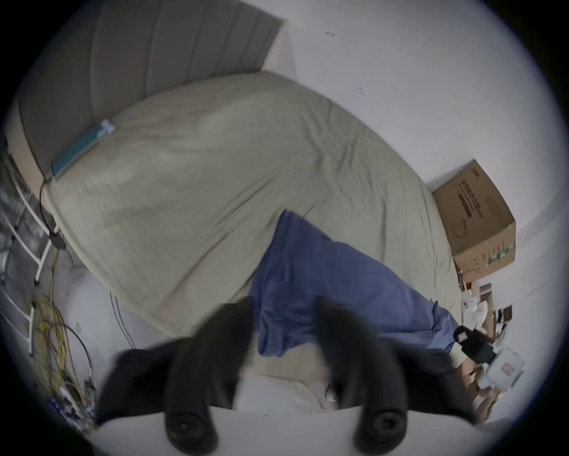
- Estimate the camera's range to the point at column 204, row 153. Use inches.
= 9.3
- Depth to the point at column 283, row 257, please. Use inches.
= 8.1
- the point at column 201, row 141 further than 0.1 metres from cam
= Yep
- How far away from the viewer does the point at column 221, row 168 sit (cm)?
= 23.7
